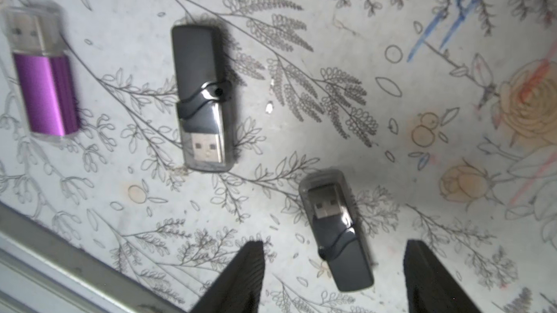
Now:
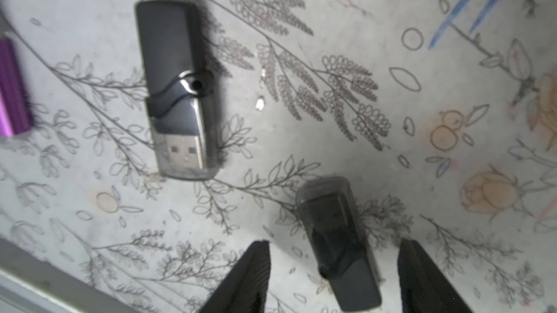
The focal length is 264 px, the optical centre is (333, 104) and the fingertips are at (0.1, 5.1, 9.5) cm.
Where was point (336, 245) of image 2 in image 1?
[333, 230]
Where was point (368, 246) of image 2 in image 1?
[361, 232]
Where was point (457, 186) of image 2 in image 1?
[436, 178]
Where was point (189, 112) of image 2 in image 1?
[211, 114]
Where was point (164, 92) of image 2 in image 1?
[192, 98]
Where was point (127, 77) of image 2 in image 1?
[160, 86]
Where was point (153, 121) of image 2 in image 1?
[181, 122]
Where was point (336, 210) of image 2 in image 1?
[333, 199]
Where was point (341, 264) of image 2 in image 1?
[337, 246]
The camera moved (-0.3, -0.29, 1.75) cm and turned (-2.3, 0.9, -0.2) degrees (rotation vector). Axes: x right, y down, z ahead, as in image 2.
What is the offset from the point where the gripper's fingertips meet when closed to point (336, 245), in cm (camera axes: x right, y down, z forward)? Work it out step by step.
In image 1: (333, 230)
Lens distortion: small
Corrected for the turn = (333, 230) rotated by (2.3, -0.9, 0.2) degrees = (328, 217)
Parallax in y = 217 − 245 = -28 px
Pixels from centre = 217 − 104 = 113 px
Depth = (focal length × move down − pixels from centre × move ahead) ÷ parallax = (264 × (-0.29) − 113 × 1.75) ÷ (-28) = (-76.56 − 197.75) ÷ (-28) = -274.31 ÷ (-28) = 9.8 cm
Right of the camera ≈ 0.1 cm
Down from the camera ≈ 4.9 cm
Offset = (right, down, depth) − fingertips = (0.1, 4.9, 9.8) − (0.1, 5.1, 9.5) = (0.0, -0.2, 0.3) cm
Between the fingers? yes
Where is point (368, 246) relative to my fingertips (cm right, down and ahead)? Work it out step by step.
In image 1: (361, 232)
Lens distortion: small
Corrected for the turn = (361, 232) rotated by (2.3, -0.9, 0.2) degrees = (356, 219)
Parallax in y = 219 − 246 = -27 px
Pixels from centre = 219 − 104 = 115 px
Depth = (focal length × move down − pixels from centre × move ahead) ÷ parallax = (264 × (-0.29) − 115 × 1.75) ÷ (-27) = (-76.56 − 201.25) ÷ (-27) = -277.81 ÷ (-27) = 10.3 cm
Right of the camera ≈ 1.3 cm
Down from the camera ≈ 5.2 cm
Offset = (right, down, depth) − fingertips = (1.3, 5.2, 10.3) − (0.1, 5.1, 9.5) = (1.2, 0.1, 0.8) cm
Between the fingers? maybe
